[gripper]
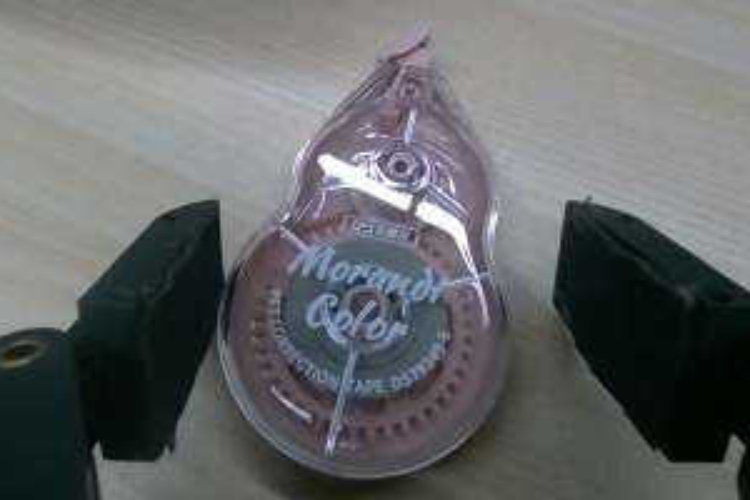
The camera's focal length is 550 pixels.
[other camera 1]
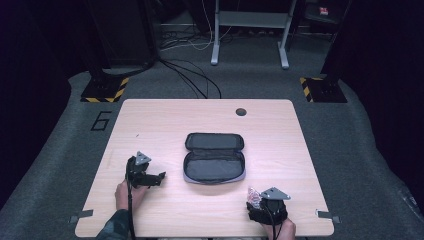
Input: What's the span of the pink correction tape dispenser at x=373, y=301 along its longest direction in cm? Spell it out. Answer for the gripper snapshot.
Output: six centimetres
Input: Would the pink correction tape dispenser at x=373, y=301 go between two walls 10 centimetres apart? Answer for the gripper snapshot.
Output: yes
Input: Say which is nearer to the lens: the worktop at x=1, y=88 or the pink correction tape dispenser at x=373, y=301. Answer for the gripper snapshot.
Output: the pink correction tape dispenser
